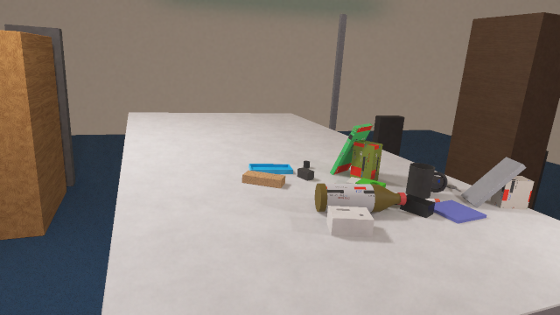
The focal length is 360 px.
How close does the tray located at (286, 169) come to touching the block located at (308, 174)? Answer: approximately 2.5 cm
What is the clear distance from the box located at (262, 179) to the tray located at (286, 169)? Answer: approximately 4.0 cm
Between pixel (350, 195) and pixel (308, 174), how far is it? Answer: approximately 25.4 cm
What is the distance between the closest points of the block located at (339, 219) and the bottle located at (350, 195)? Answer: approximately 3.1 cm
